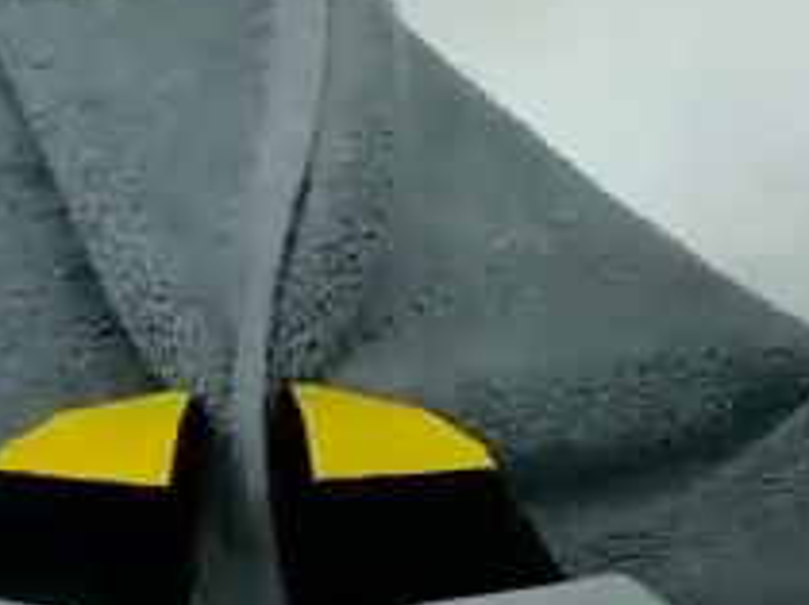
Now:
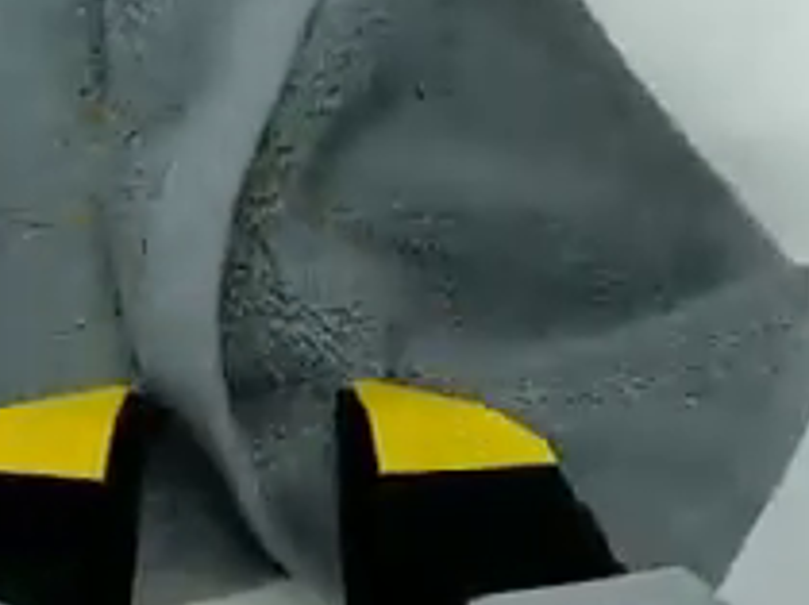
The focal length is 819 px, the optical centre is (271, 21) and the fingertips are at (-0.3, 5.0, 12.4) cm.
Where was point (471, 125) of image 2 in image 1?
[480, 322]
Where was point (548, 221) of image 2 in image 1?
[592, 397]
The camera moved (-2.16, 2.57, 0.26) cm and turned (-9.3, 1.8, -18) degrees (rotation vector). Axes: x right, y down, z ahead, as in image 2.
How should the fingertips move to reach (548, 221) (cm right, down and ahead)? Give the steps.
Match in image 1: (592, 397)
Lens distortion: large, but it mostly cancels out here
With the camera's turn undone = (592, 397) rotated by (9.3, -1.8, 18) degrees = (442, 314)
Disparity in x = 442 - 548 = -106 px
Pixels from centre = 442 - 271 = 171 px
Depth = (focal length * move right - pixels from centre * move ahead) / disparity = (819 * (-2.16) - 171 * 0.26) / (-106) = (-1769.04 - 44.46) / (-106) = -1813.5 / (-106) = 17.1 cm
Right of the camera ≈ 6.2 cm
Down from the camera ≈ 4.5 cm
From the fingertips = (right, down, depth) - fingertips = (6.2, 4.5, 17.1) - (-0.3, 5.0, 12.4) = (6.5, -0.5, 4.7) cm
Between the fingers? no
